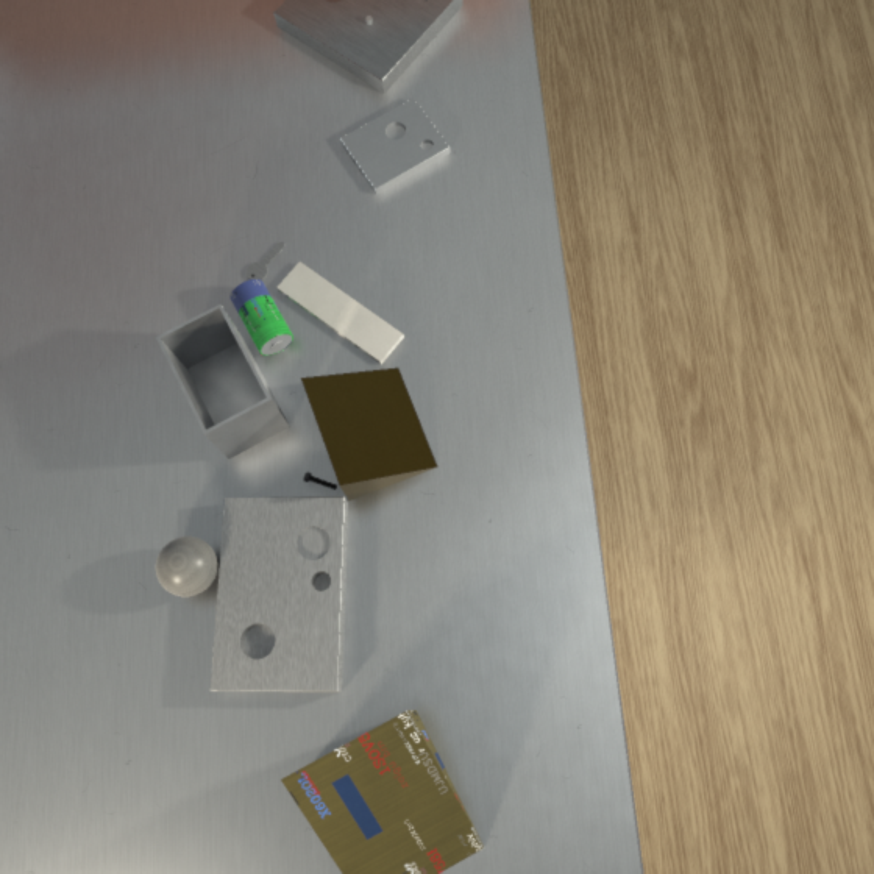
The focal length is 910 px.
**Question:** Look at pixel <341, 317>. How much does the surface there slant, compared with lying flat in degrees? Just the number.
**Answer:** 0

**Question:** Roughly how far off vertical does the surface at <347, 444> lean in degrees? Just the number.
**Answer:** 56

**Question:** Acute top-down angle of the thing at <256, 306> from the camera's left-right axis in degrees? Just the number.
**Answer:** 61

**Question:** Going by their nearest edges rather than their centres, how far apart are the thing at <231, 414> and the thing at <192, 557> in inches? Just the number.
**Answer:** 3.0

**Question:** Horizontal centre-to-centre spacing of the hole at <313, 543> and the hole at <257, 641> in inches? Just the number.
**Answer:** 3.5

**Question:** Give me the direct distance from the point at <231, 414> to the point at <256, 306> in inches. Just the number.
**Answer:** 3.8

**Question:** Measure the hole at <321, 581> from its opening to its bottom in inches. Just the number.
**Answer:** 0.6

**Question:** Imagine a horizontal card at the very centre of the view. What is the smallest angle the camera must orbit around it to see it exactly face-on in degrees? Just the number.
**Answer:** 17

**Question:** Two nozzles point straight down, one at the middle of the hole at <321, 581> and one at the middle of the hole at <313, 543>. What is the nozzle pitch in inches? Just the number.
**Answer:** 1.3

